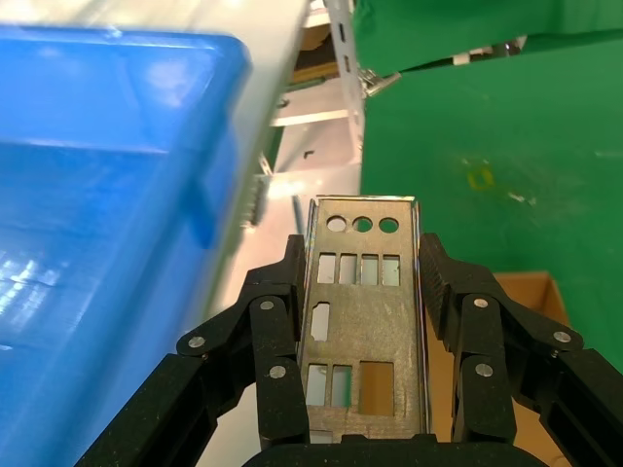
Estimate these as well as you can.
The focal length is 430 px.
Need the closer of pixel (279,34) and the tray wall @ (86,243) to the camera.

tray wall @ (86,243)

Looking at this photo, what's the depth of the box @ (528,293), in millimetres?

411

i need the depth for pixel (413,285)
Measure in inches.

6.2

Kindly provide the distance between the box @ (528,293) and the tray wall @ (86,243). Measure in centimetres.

38.7

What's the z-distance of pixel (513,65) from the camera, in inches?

28.5

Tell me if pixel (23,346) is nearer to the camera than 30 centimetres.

yes

